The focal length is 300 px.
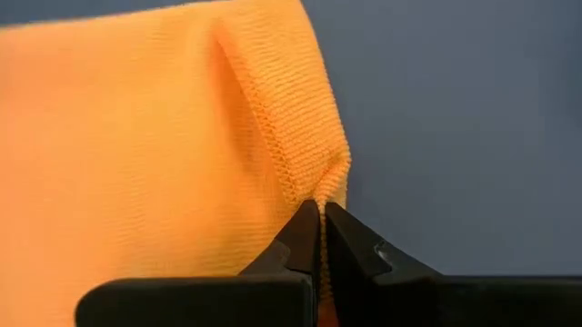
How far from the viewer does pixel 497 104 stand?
5.15 inches

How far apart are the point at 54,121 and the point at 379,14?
0.522ft

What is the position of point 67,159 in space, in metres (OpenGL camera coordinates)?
(-0.100, 0.003, -0.129)

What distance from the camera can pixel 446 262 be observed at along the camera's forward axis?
116 millimetres

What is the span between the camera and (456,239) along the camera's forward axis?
0.387ft

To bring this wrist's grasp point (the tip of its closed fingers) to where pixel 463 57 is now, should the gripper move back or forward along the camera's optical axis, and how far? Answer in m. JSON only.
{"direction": "forward", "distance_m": 0.026}

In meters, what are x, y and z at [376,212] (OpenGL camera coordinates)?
(0.034, -0.019, -0.121)

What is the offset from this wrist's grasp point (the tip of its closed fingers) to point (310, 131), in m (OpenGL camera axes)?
(-0.003, 0.033, -0.007)

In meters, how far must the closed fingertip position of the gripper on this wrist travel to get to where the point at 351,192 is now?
0.02

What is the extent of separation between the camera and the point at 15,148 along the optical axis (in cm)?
12.9

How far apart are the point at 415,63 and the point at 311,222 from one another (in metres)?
0.10

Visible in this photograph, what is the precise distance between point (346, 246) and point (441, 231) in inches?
2.59

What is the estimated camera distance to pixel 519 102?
0.13 m

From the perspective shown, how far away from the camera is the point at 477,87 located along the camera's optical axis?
0.13m

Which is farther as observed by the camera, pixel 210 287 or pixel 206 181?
pixel 206 181

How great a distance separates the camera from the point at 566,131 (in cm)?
12.8

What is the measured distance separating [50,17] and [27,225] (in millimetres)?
100

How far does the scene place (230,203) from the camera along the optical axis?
0.396ft

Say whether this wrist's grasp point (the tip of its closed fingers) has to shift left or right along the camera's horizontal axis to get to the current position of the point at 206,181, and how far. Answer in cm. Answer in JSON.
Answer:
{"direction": "left", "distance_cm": 4.7}

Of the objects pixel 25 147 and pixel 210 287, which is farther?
pixel 25 147

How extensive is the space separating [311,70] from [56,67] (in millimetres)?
117

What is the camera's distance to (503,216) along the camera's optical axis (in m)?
0.12

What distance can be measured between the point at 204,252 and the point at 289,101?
0.07 m

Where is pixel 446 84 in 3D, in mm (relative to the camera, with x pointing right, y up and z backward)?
(70, 37, -133)
